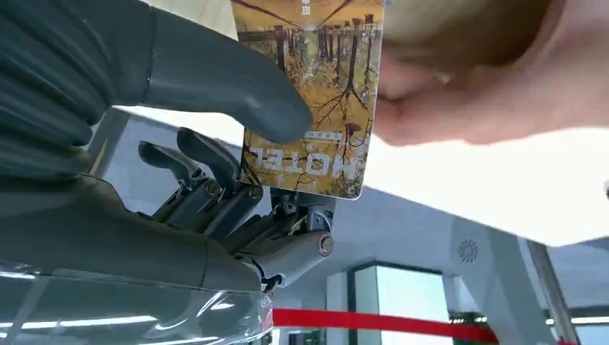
Q1. If I'm looking through this camera, how far away is the spot at (524, 149) in meters?
A1. 0.238 m

Q2. So how far away from us is the spot at (345, 22) in this picture in meters?
A2. 0.113 m

